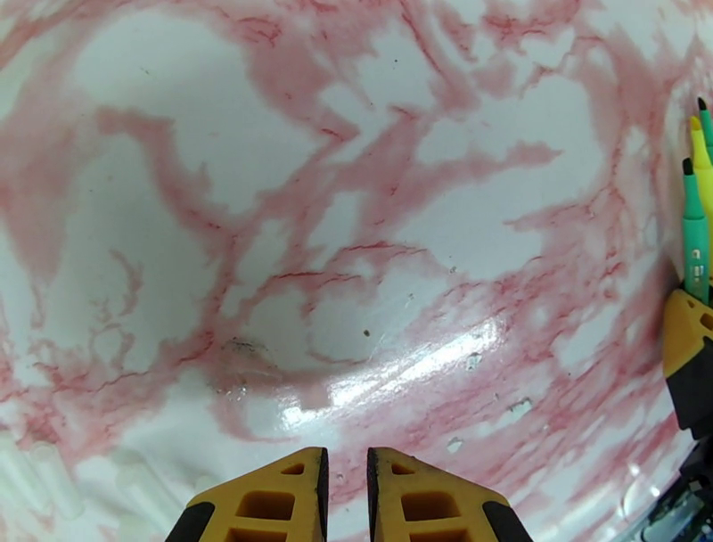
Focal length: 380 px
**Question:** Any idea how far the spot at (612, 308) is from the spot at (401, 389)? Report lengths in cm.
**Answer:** Roughly 9.7 centimeters.

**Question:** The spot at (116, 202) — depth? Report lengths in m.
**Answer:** Roughly 0.088 meters from the viewpoint.

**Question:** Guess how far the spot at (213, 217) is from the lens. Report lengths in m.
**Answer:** Looks like 0.094 meters.

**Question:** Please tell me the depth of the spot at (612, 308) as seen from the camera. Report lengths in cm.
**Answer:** I'd say 12.8 centimeters.

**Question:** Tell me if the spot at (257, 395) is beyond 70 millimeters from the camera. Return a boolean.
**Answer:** True

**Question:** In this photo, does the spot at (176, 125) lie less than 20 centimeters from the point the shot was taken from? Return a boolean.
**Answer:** True

